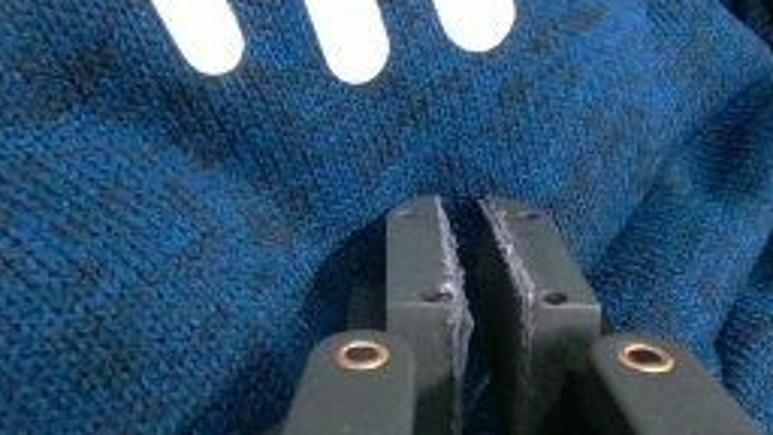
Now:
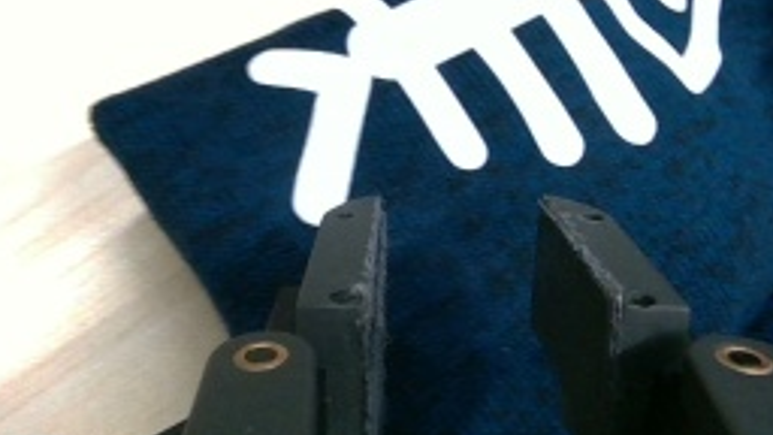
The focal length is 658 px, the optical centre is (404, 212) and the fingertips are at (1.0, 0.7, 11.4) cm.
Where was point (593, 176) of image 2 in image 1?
[393, 102]
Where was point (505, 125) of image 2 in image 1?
[275, 6]
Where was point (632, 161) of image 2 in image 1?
[456, 79]
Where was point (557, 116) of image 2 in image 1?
[361, 2]
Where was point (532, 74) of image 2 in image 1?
out of view
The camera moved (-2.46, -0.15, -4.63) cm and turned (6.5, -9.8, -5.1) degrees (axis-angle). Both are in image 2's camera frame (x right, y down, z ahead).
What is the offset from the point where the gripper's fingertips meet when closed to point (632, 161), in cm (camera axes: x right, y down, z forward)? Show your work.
Match in image 1: (456, 79)
Lens distortion: small
Without the rotation = (456, 79) rotated by (-6.5, 9.8, 5.1) degrees = (579, 163)
Parallax in x = 579 − 632 = -53 px
Pixels from centre = 579 − 404 = 175 px
Depth = (focal length × move right − pixels from centre × move ahead) / parallax = (658 × (-2.46) − 175 × (-4.63)) / (-53) = (-1618.68 − (-810.25)) / (-53) = -808.43 / (-53) = 15.3 cm
Right of the camera = (x − centre x) × depth / focal length = (632 − 404) × 15.3 / 658 = 5.3 cm
Down from the camera = (y − centre y) × depth / focal length = (161 − 212) × 15.3 / 658 = -1.2 cm
Offset = (right, down, depth) − fingertips = (5.3, -1.2, 15.3) − (1.0, 0.7, 11.4) = (4.3, -1.9, 3.9) cm
Between the fingers? no
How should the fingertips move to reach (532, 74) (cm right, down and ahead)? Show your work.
Match in image 1: out of view, so can't triangulate
Estimated depth ≈ 15.8 cm
Right of the camera = (x − centre x) × depth / focal length = (532 − 404) × 15.8 / 658 = 3.1 cm
Down from the camera = (y − centre y) × depth / focal length = (74 − 212) × 15.8 / 658 = -3.3 cm
Offset = (right, down, depth) − fingertips = (3.1, -3.3, 15.8) − (1.0, 0.7, 11.4) = (2.1, -4.0, 4.4) cm
Between the fingers? no
